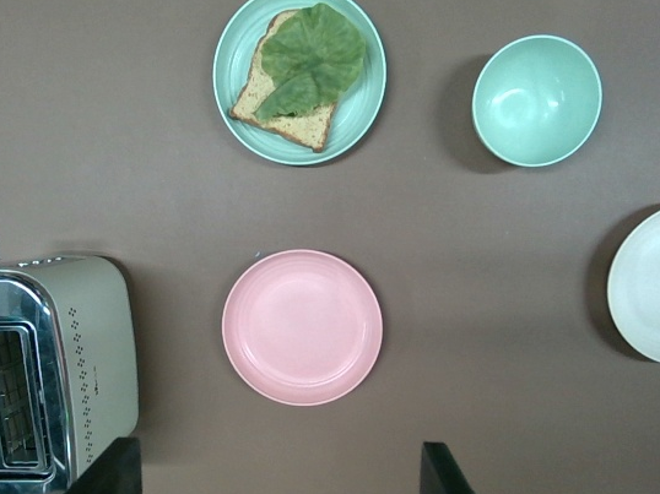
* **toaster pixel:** 26,369
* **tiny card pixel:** not in this picture
